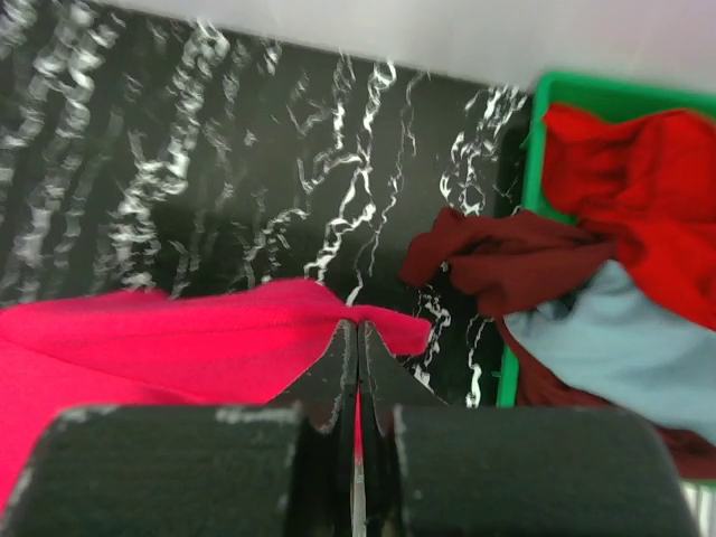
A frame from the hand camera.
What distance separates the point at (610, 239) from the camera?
~35.4 cm
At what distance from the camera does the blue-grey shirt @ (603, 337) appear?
~32.5 cm
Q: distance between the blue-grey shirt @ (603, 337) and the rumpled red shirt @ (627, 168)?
~18.1 cm
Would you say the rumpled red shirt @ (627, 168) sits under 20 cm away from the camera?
no
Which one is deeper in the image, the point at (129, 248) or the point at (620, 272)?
the point at (129, 248)
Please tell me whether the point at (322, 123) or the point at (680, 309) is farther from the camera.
the point at (322, 123)
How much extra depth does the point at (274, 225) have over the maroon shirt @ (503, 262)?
~12.4 cm
